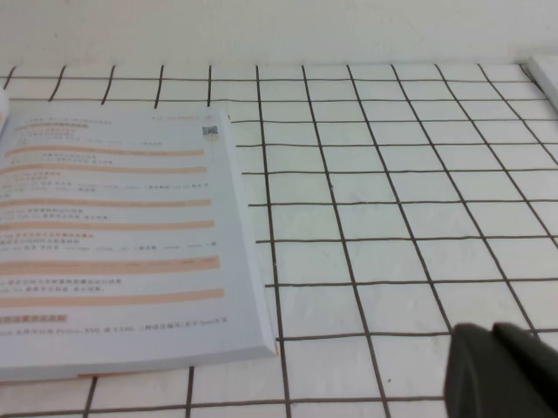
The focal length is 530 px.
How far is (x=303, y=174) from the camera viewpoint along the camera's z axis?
16.69 inches

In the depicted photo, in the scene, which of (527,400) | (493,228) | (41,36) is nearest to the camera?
(527,400)

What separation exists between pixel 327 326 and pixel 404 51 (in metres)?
0.366

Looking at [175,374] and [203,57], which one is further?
[203,57]

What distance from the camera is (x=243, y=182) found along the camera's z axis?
0.410m

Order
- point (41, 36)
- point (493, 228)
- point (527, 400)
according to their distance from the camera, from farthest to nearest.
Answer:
point (41, 36), point (493, 228), point (527, 400)

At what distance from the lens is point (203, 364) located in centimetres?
28.8

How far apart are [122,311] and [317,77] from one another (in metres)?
0.344

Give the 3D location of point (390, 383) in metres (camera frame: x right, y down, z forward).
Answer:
(0.061, 0.088, 0.288)

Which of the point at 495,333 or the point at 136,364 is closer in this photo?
the point at 495,333

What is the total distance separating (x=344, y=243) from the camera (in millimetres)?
367

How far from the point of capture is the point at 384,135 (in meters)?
0.471

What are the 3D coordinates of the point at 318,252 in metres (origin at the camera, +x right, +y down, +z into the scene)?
(0.028, 0.022, 0.359)

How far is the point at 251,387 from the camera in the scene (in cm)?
28.1

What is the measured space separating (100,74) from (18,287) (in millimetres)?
295

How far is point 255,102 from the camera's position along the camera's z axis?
508mm

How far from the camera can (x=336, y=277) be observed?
0.343m

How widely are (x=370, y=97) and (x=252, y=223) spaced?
0.727 feet

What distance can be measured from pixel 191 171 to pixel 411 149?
0.192 m

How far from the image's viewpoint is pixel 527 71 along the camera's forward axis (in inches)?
22.63

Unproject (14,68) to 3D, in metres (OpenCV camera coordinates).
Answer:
(-0.262, -0.152, 0.532)

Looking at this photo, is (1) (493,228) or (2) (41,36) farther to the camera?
(2) (41,36)

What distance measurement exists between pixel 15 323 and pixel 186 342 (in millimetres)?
92
